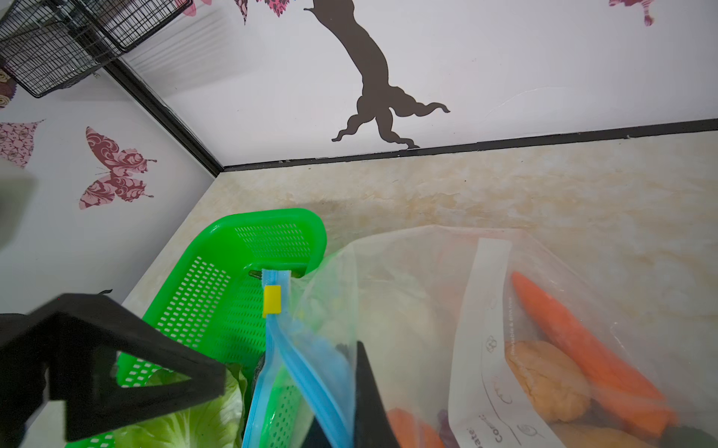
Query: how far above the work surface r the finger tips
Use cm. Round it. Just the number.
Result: 22
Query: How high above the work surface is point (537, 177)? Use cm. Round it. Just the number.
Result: 0
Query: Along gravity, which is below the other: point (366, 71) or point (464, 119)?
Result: point (464, 119)
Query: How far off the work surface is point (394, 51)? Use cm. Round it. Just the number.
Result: 15
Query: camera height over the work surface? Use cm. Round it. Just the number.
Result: 32
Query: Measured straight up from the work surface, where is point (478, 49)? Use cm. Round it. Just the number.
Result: 13
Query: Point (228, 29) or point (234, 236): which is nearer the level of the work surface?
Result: point (234, 236)
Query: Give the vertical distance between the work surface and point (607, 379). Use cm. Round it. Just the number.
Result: 3
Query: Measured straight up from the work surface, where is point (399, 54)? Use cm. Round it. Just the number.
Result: 15
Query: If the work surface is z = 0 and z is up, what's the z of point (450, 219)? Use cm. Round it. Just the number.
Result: 0
